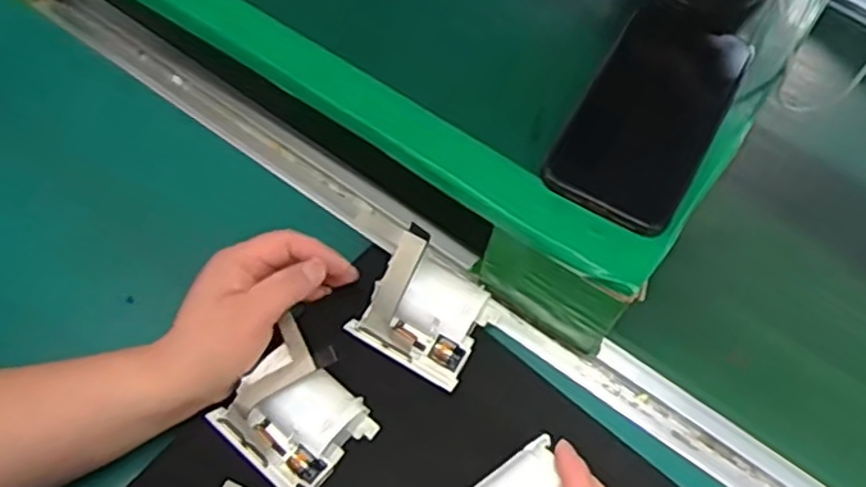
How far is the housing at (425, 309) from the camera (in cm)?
46.8
